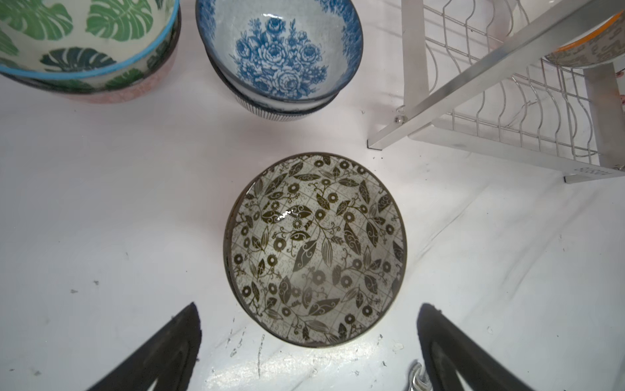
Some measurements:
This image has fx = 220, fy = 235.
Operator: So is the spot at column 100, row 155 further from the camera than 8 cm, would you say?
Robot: yes
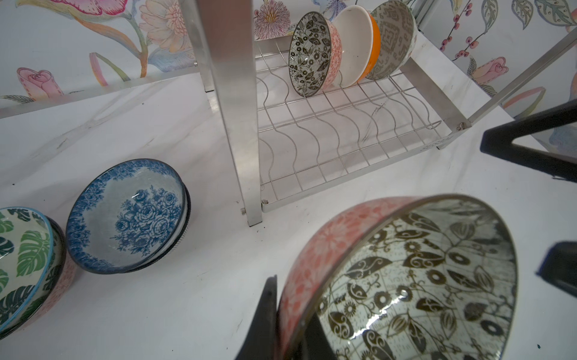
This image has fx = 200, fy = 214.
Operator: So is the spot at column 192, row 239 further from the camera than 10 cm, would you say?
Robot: yes
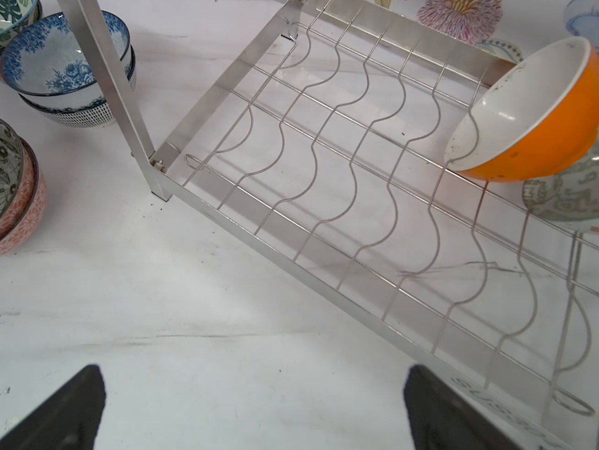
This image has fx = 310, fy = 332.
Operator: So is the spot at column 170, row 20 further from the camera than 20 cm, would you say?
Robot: yes
